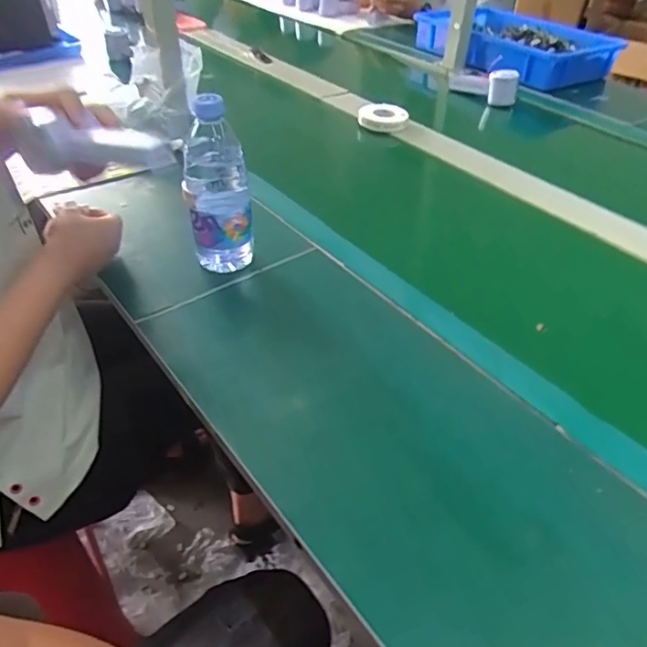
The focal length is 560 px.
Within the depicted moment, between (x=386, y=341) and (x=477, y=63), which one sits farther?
(x=477, y=63)

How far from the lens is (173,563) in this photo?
1103 mm

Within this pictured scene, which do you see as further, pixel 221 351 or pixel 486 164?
pixel 486 164

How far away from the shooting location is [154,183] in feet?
2.672

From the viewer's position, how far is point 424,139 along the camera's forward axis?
104.1 centimetres

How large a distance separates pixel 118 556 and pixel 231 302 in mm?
718

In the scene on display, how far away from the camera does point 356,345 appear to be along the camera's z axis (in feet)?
2.059

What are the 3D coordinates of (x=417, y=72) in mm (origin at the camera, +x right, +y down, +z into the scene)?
(248, -663, 1474)

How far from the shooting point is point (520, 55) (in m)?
1.252

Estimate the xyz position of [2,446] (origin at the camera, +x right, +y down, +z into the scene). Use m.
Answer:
(-0.328, 0.126, 0.570)

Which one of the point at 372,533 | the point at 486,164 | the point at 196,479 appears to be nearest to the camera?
the point at 372,533

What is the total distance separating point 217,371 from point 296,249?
0.194m

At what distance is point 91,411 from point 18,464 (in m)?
0.100

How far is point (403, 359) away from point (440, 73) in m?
1.041

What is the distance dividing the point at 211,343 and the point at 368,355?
0.576ft

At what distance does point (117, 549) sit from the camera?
3.629ft

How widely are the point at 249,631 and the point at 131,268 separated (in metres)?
0.426

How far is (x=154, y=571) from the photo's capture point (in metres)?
1.085

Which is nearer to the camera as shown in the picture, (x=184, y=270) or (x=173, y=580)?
(x=184, y=270)

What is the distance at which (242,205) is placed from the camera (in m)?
0.637

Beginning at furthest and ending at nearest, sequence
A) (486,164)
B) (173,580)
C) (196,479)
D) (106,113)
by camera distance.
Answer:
(196,479) > (173,580) > (486,164) > (106,113)

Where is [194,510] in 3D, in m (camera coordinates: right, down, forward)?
(-0.284, 0.411, 1.226)

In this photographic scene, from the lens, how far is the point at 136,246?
2.392 feet
